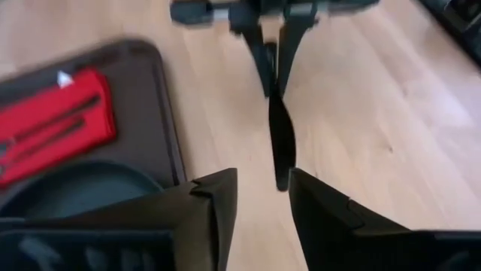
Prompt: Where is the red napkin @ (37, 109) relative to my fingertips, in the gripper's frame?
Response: 30.1 centimetres left, 2.3 centimetres down and 23.6 centimetres forward

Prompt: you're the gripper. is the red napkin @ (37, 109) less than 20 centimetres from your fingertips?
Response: no

